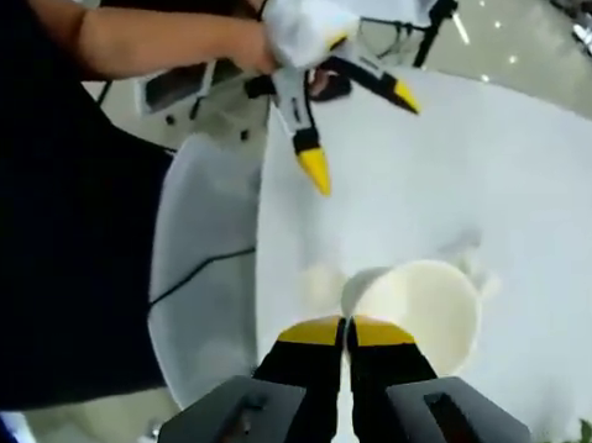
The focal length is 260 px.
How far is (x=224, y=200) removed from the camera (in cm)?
43.5

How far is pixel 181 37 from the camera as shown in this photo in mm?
224

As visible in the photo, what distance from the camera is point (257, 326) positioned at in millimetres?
438

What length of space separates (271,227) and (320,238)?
3.56 inches

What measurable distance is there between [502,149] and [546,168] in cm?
16.9

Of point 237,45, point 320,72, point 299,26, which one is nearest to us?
point 299,26

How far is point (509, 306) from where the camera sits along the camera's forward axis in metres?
0.390

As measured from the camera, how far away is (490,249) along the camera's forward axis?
419mm

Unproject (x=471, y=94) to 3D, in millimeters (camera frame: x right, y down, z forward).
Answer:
(430, -320, 490)

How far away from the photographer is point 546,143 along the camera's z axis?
1.461 feet

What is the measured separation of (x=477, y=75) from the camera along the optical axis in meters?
1.499

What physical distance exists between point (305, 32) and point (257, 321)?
43.1cm

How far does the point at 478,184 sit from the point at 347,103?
33.3cm

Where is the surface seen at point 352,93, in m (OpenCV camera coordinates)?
(0.117, -0.281, 0.513)

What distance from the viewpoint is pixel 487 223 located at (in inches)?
16.93

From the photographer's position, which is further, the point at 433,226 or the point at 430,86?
the point at 430,86

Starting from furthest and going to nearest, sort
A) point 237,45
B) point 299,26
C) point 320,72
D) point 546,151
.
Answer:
point 546,151
point 320,72
point 237,45
point 299,26

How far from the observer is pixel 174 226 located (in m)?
0.354

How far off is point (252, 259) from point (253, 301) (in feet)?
0.267

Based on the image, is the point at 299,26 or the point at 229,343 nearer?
the point at 299,26

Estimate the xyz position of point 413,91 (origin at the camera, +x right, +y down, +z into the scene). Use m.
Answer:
(0.261, -0.298, 0.503)

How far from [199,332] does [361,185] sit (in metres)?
0.386

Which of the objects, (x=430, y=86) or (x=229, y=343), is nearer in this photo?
(x=229, y=343)
